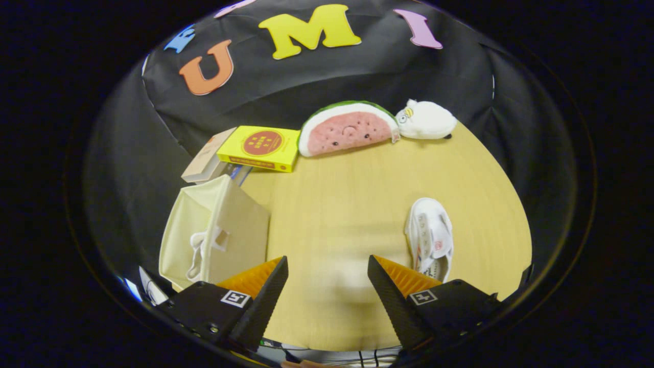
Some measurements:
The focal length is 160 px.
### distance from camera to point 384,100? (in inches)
24.1 inches

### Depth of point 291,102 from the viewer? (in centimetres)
61.1 centimetres

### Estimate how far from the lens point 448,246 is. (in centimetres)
19.2 centimetres

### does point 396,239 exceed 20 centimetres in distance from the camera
Yes

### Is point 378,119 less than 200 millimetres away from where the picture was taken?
No

